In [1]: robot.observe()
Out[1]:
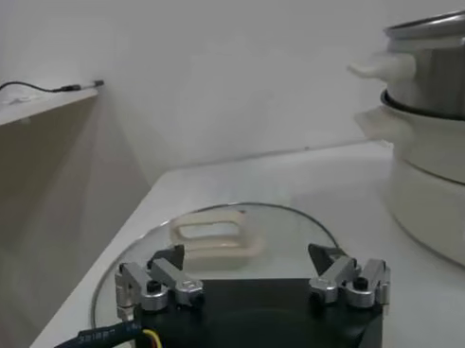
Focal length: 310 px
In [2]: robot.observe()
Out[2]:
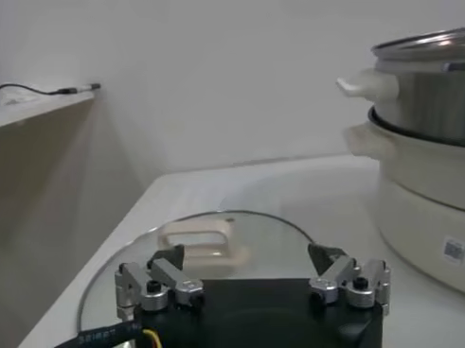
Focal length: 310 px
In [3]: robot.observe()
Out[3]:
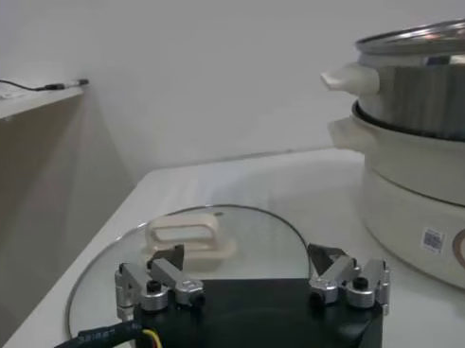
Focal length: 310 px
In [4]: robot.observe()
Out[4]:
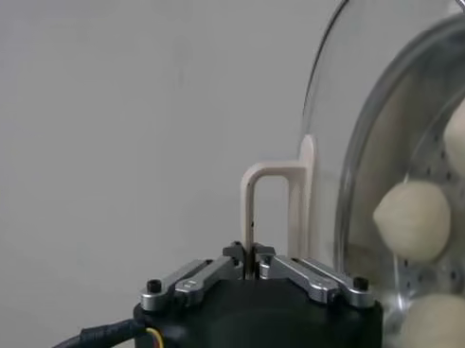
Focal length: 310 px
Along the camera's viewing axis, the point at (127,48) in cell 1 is 62.6 centimetres out.
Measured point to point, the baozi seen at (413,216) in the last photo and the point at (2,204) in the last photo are 60.7 centimetres apart.
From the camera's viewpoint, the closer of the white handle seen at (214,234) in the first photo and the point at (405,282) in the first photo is the point at (405,282) in the first photo.
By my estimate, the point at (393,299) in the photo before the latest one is 28.7 centimetres from the camera.
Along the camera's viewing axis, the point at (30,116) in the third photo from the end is 50.3 centimetres out.
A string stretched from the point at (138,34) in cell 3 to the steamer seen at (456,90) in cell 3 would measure 56.6 centimetres.
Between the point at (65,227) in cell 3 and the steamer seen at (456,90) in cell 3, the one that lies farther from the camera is the point at (65,227) in cell 3.
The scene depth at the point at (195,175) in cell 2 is 67.8 centimetres.
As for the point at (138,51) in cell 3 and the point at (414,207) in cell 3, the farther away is the point at (138,51) in cell 3.
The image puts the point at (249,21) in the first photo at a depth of 58.7 centimetres.
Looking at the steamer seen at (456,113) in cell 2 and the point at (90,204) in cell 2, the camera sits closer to the steamer seen at (456,113) in cell 2.
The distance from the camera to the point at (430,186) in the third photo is 26.5 centimetres.
